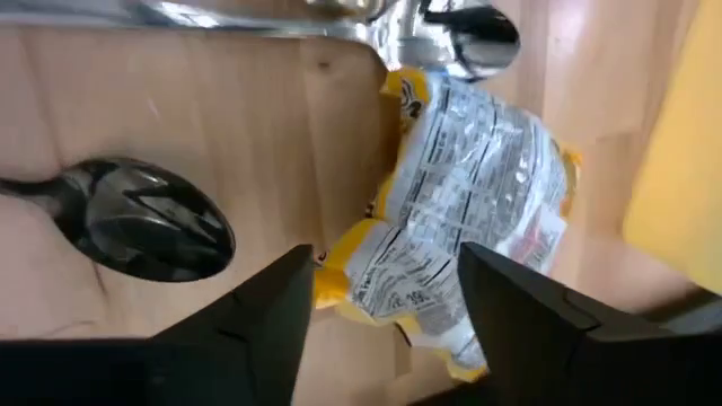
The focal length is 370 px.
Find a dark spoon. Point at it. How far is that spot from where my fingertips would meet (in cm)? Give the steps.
Where the fingertips would meet: pixel (395, 263), depth ≈ 10.9 cm
Dark spoon: pixel (148, 230), depth ≈ 13.6 cm
Ahead = object depth − fingertip depth = 13.6 − 10.9 = 2.7 cm
Right of the fingertips ≈ -8.9 cm
Down from the fingertips ≈ -0.7 cm
Straight-line distance = √(ahead² + right² + down²) = √(2.7² + (-8.9)² + (-0.7)²) = 9.3 cm
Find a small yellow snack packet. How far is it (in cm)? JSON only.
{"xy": [474, 203], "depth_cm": 14.0}
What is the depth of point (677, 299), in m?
0.311
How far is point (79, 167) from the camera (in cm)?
13.3
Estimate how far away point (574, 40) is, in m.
0.196
